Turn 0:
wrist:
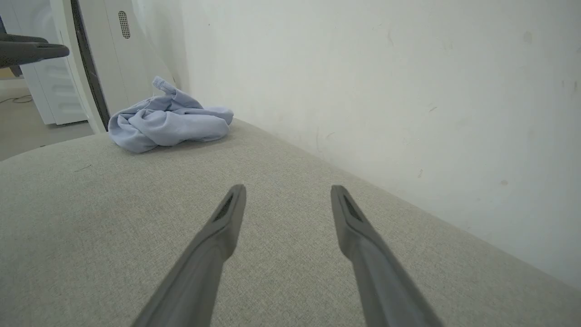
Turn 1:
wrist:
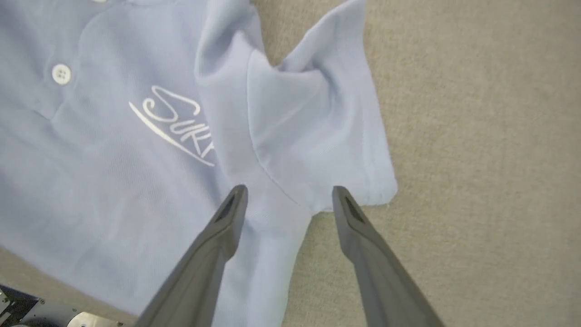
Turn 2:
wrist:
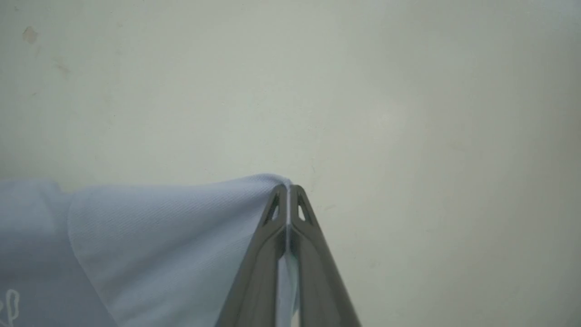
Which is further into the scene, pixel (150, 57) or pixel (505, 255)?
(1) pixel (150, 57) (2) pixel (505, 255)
(2)
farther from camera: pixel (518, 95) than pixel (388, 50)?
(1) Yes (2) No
(1)
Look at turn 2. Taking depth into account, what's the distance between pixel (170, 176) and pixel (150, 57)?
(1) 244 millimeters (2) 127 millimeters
(2)
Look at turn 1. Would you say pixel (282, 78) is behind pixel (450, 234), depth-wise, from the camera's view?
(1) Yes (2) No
(2)
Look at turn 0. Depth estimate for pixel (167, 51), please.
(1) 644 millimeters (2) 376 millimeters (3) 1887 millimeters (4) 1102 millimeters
(4)
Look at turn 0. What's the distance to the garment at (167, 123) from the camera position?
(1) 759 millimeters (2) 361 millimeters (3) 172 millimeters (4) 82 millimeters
(2)
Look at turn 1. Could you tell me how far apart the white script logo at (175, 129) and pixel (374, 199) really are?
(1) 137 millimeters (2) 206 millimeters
(1)
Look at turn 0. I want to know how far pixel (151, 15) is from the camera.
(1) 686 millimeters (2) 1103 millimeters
(2)
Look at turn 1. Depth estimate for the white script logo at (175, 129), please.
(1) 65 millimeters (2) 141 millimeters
(2)
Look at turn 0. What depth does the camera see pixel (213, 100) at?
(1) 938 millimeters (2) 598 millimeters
(1)
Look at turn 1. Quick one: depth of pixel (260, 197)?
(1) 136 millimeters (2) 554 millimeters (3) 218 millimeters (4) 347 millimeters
(1)
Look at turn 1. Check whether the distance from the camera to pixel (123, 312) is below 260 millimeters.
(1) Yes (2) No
(1)
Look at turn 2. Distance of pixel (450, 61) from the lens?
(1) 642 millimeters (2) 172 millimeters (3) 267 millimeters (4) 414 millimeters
(3)
